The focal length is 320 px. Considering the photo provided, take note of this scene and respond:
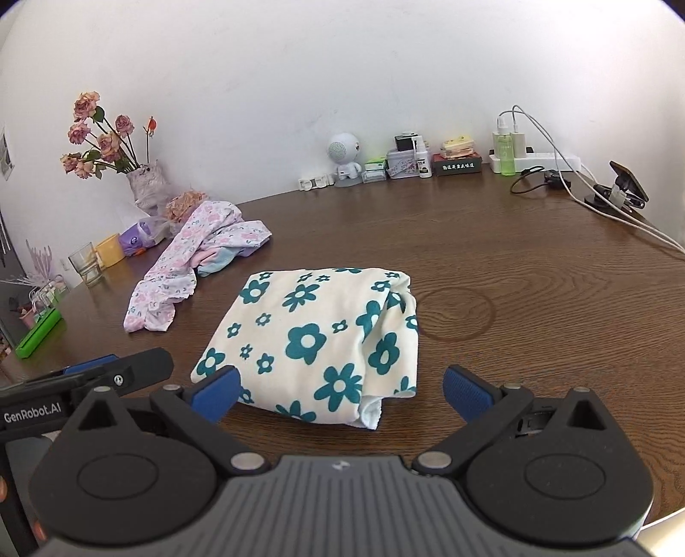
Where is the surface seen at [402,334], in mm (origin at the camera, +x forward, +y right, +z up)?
(202, 38, -28)

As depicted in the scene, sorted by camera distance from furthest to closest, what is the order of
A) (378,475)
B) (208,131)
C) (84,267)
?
(208,131) > (84,267) > (378,475)

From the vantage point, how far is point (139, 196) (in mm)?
867

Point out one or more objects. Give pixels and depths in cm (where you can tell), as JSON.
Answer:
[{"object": "phone clamp", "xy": [621, 189]}, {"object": "glass", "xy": [86, 262]}, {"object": "dark wooden table", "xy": [514, 279], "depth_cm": 29.1}]

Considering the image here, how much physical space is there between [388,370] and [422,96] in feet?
2.340

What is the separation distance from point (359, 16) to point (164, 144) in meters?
0.740

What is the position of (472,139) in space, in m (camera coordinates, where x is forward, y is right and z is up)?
(0.676, 0.319, 0.371)

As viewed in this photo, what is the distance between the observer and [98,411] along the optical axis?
0.202 ft

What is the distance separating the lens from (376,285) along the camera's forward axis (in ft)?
0.772

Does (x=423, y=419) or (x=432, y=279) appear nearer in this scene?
(x=423, y=419)

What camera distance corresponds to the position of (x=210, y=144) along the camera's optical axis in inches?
33.49

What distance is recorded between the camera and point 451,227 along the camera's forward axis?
1.385 feet

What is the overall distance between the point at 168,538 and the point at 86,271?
0.943m

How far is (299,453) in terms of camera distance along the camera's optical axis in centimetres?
19.3

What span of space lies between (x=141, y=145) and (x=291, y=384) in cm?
106.9

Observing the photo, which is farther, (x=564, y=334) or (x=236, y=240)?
(x=236, y=240)

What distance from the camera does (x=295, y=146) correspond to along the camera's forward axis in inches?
31.67

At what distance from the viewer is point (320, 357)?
20.4 centimetres
